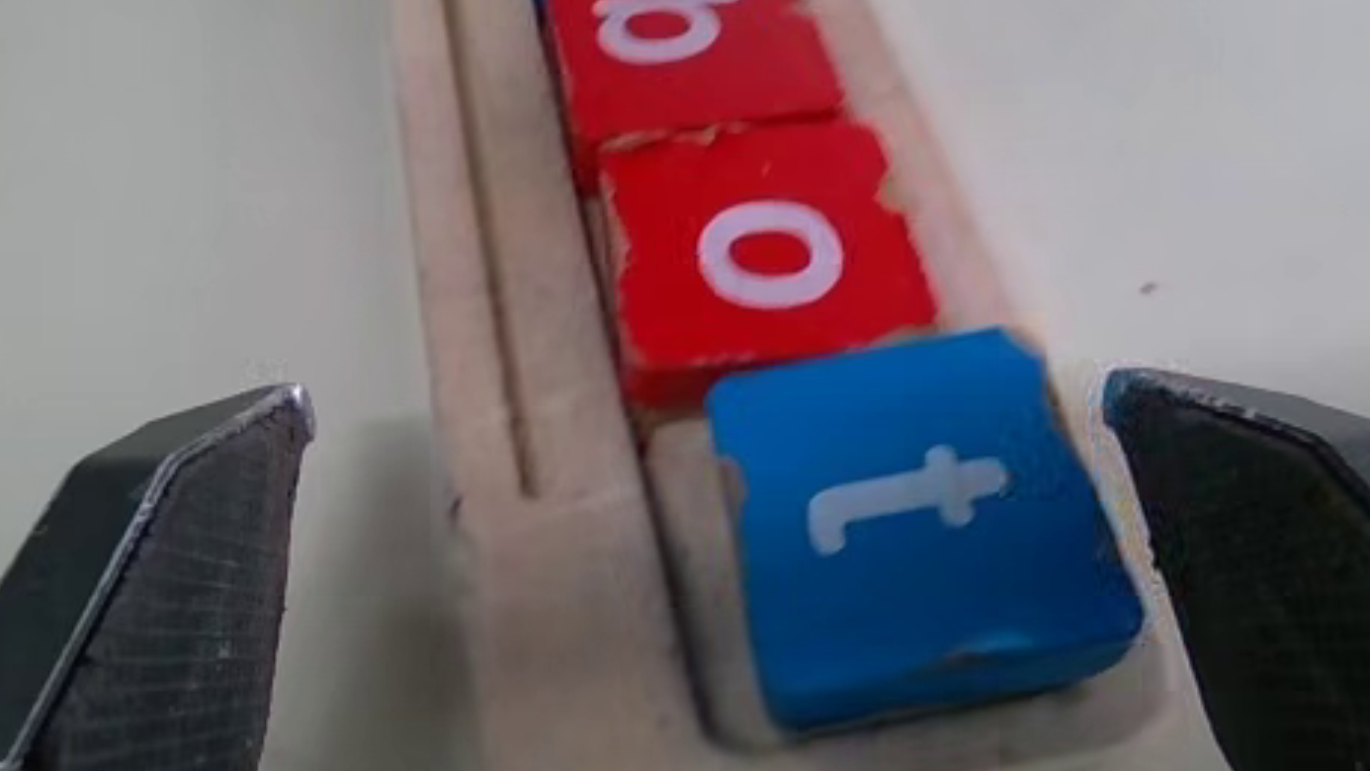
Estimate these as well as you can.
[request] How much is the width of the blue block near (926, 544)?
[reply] 3.0 centimetres
